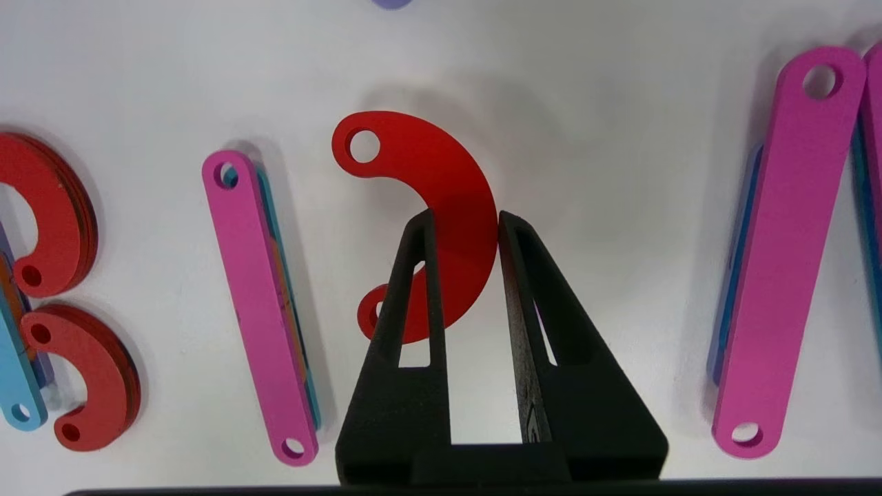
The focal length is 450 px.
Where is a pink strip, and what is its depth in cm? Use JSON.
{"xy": [234, 202], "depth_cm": 16.0}
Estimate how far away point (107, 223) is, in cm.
18.4
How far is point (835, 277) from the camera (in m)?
0.142
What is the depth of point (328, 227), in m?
0.168
